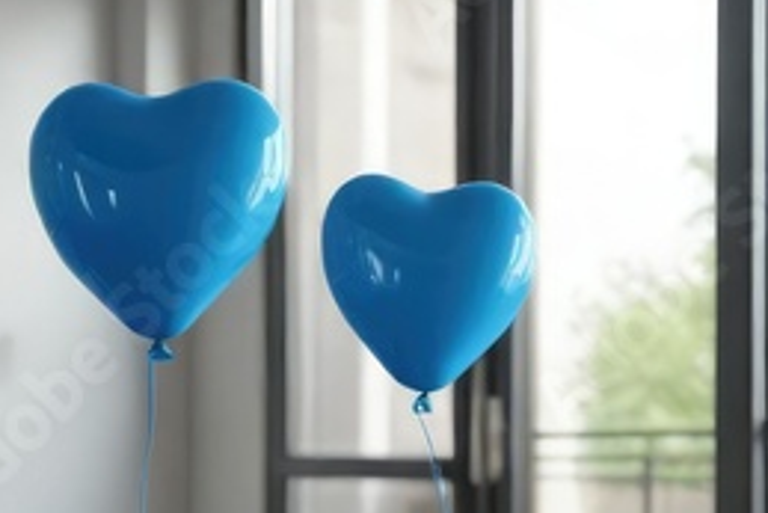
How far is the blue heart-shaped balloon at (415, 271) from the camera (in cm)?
210.5
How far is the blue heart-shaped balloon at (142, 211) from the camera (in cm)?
190.8
